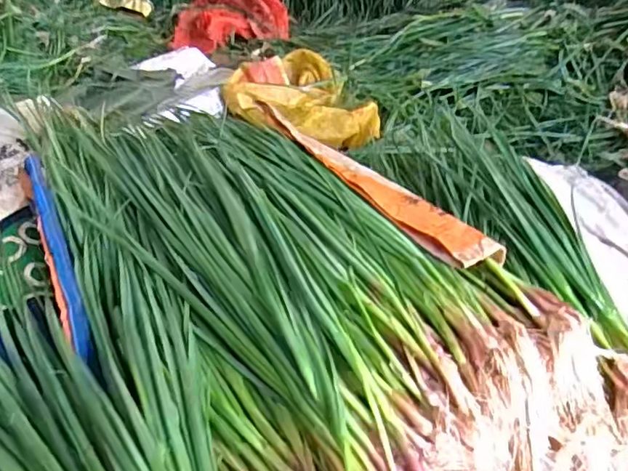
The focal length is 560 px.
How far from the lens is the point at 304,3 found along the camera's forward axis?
1.85m

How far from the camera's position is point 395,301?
0.59m

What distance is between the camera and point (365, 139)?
131.2 centimetres

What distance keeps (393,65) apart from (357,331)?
1.21 meters

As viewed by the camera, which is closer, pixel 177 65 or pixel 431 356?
pixel 431 356

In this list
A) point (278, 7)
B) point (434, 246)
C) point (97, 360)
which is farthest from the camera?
point (278, 7)

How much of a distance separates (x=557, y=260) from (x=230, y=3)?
142.4 centimetres

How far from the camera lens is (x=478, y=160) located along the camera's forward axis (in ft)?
2.96

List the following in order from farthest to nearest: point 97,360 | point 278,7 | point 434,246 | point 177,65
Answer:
point 278,7 → point 177,65 → point 434,246 → point 97,360

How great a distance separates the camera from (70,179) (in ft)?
2.14

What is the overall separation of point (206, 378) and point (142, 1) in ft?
5.26

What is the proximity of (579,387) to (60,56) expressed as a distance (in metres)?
1.48

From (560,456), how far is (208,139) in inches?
21.97

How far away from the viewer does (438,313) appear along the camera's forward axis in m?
0.62

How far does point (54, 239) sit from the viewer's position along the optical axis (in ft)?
1.82

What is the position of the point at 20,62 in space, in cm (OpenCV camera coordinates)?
(-75.3, -44.3, 143.8)

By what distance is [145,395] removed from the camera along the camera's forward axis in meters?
0.46

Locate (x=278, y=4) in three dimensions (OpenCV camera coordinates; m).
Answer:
(-0.109, -0.716, 1.738)

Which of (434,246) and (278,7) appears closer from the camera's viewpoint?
(434,246)

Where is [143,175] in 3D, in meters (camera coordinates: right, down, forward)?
(-0.201, -0.071, 0.661)

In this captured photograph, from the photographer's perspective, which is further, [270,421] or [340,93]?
[340,93]

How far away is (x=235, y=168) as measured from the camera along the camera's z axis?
681 mm

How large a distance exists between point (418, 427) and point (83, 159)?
487 millimetres
